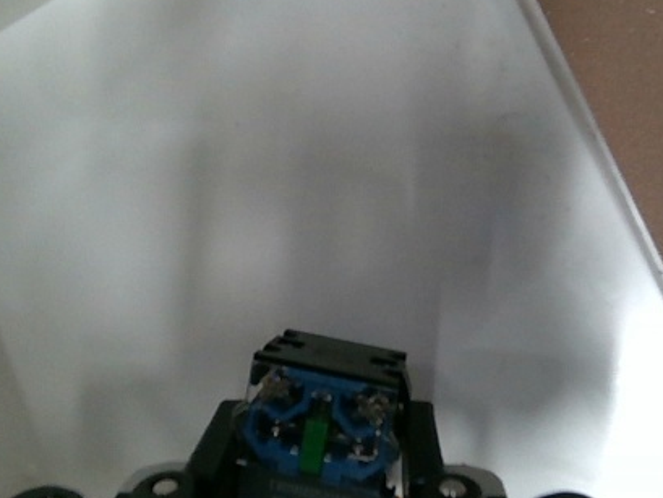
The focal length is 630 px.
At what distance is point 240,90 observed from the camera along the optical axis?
17.1 cm

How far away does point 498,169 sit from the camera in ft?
0.51

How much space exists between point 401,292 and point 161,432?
81 mm

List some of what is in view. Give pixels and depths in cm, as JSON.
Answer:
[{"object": "drawer", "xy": [334, 145], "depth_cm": 16.6}]

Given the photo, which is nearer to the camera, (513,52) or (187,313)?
(513,52)

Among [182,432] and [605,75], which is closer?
[182,432]

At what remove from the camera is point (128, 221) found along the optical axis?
183 mm

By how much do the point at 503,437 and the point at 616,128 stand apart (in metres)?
0.12

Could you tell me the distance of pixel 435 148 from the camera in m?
0.16

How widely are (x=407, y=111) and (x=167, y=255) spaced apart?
0.08 metres

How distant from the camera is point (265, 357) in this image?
14.6cm

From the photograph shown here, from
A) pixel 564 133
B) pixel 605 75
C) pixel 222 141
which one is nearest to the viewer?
pixel 564 133

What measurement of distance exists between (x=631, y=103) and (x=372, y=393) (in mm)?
149

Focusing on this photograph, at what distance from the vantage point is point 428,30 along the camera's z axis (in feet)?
0.52

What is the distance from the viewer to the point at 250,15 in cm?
16.9

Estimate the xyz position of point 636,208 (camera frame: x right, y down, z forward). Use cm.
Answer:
(10.8, -1.4, 21.5)

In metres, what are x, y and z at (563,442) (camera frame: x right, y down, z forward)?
(0.059, 0.049, 0.158)

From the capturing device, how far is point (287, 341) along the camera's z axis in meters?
0.16
